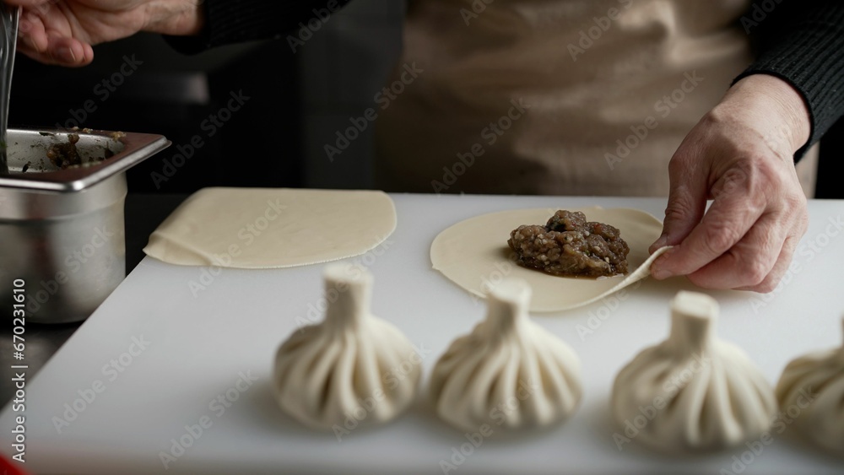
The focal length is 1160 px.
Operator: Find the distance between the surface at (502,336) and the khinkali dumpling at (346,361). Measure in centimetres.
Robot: 7.4 centimetres
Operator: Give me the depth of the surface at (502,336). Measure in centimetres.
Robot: 54.7 centimetres
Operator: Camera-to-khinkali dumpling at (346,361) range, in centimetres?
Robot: 54.5 centimetres
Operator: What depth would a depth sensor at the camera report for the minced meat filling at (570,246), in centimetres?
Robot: 70.0 centimetres
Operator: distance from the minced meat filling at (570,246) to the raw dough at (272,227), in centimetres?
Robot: 19.8 centimetres
